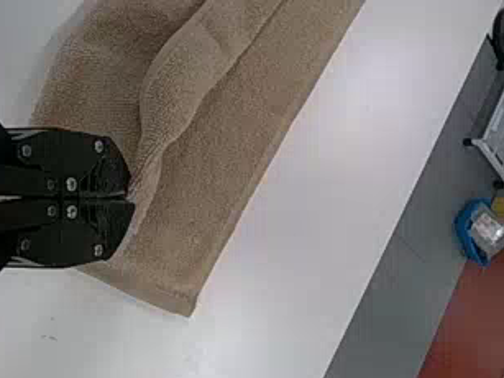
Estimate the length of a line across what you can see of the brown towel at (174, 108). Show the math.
Real size ≈ 17.9 cm
Endpoints: (64, 47), (268, 160)
Size in the image = √((268 − 64)² + (160 − 47)²) = 233 px
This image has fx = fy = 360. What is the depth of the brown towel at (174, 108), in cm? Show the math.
Distance = focal length × real size / size in the image = 360 × 17.9 / 233 = 27.7 cm
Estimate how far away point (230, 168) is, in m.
0.31
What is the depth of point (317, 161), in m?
0.36
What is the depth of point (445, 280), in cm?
184.5
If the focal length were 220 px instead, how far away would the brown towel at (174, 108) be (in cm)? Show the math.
Distance = focal length × real size / size in the image = 220 × 17.9 / 233 = 16.9 cm
